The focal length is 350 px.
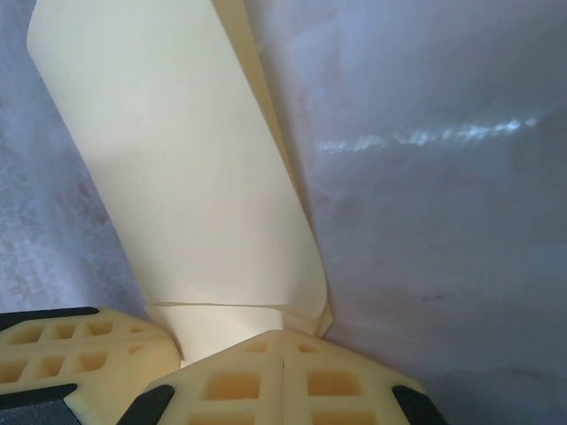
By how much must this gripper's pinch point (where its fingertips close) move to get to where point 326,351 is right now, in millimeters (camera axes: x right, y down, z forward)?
(9, -6, -17)

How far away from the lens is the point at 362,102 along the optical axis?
64mm

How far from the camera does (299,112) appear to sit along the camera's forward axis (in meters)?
0.074

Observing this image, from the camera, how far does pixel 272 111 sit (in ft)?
0.256

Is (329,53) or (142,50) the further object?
(142,50)

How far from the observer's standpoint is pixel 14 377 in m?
0.111

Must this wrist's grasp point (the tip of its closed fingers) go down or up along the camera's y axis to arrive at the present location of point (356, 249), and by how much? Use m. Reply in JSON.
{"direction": "up", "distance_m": 0.028}

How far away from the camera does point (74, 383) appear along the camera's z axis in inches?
4.26

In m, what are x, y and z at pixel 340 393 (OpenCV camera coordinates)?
(0.012, 0.037, 0.072)

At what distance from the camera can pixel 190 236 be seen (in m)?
0.110

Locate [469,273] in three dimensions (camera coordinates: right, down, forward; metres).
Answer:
(0.032, 0.010, 0.060)

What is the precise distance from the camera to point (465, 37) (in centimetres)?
5.2

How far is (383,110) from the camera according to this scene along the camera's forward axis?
0.062 m

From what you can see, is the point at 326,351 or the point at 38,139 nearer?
the point at 326,351

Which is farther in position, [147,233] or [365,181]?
[147,233]

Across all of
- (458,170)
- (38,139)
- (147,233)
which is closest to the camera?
(458,170)

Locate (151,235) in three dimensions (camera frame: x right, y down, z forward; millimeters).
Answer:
(-49, 7, 127)

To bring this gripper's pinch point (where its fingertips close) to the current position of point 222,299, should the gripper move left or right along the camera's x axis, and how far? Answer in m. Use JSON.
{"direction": "left", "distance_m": 0.020}

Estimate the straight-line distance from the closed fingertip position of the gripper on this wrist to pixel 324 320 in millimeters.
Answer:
16

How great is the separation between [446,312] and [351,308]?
21mm

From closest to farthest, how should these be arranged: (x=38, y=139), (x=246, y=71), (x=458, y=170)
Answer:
(x=458, y=170), (x=246, y=71), (x=38, y=139)

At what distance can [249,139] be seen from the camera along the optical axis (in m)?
0.083

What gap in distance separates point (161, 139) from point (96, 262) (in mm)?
101

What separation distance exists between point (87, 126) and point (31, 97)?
6.4cm

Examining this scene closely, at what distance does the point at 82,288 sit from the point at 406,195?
19.8cm

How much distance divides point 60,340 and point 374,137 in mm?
131

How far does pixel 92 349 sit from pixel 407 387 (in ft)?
0.363
